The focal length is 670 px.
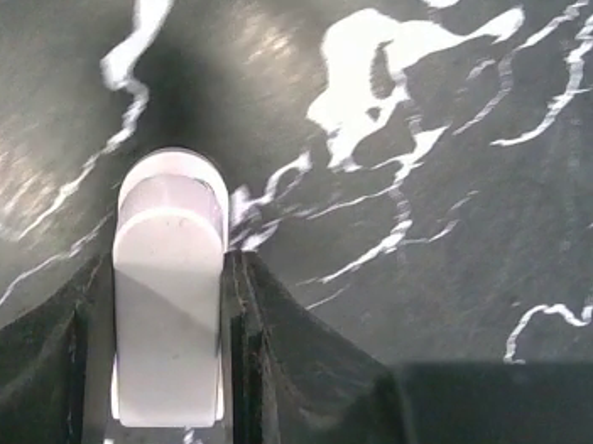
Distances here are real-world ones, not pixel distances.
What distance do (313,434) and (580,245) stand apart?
0.167 m

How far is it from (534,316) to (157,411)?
11.2 cm

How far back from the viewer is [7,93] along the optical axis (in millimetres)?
154

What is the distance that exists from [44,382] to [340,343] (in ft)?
0.131

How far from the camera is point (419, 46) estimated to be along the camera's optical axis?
169 mm

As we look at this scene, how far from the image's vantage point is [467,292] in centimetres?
19.3

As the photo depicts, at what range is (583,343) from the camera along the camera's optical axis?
0.205m

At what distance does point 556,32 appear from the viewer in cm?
17.4

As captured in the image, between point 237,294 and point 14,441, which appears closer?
point 14,441

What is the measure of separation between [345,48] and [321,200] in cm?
3.9

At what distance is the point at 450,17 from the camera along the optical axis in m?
0.168

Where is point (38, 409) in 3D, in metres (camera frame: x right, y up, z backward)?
(-0.025, -0.018, -0.063)

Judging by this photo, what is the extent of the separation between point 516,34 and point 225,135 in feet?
0.253

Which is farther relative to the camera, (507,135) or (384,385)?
(507,135)

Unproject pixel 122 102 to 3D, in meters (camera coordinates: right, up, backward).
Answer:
(-0.043, 0.030, -0.159)

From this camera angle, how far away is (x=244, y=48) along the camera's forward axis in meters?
0.161

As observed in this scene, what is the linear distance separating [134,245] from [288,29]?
69 millimetres

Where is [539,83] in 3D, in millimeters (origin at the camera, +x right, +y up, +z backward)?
(62, 36, -178)

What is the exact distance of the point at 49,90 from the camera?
0.510ft

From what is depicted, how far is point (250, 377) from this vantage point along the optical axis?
0.280ft

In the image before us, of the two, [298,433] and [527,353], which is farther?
[527,353]

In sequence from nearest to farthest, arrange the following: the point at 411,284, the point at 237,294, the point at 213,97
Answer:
the point at 237,294 < the point at 213,97 < the point at 411,284

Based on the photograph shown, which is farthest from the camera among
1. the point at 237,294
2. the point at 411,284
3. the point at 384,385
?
the point at 411,284
